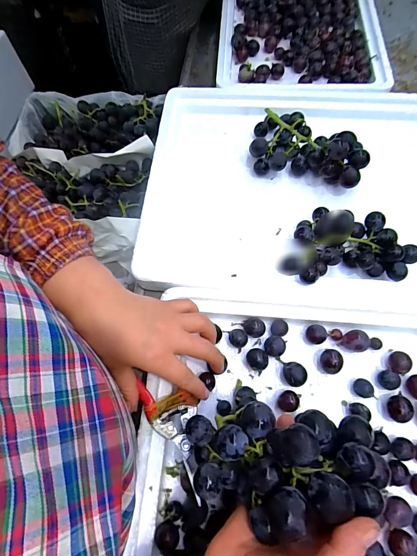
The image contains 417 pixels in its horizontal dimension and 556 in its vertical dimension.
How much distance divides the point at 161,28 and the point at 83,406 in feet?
2.44

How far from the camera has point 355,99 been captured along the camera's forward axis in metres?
0.53

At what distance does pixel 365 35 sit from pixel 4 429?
0.81 metres

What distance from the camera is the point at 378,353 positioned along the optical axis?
0.39 m

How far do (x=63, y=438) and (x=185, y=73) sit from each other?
27.05 inches

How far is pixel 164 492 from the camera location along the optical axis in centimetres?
34.0

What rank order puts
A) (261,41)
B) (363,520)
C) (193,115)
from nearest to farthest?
1. (363,520)
2. (193,115)
3. (261,41)

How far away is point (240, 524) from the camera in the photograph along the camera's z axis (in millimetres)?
240

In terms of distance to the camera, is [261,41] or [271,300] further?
[261,41]

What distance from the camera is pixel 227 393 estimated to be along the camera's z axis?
0.38 meters

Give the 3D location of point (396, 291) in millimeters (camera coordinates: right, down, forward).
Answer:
(234, 17, 398)

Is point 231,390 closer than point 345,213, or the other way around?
point 231,390

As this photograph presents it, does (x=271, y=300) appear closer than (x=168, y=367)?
No

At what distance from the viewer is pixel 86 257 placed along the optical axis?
30.5 centimetres

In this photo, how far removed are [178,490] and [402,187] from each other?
583 millimetres

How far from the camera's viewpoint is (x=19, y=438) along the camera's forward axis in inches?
6.52

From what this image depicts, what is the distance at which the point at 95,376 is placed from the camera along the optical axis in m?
0.21

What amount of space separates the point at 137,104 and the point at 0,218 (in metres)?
0.50

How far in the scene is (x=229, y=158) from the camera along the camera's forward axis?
0.54 m

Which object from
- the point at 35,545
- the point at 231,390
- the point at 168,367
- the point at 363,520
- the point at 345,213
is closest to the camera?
the point at 35,545

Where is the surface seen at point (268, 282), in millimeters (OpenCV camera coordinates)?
(78, 5, 416)

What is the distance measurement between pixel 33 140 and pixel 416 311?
783mm

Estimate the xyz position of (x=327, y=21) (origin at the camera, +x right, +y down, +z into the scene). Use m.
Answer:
(0.241, -0.519, 0.646)
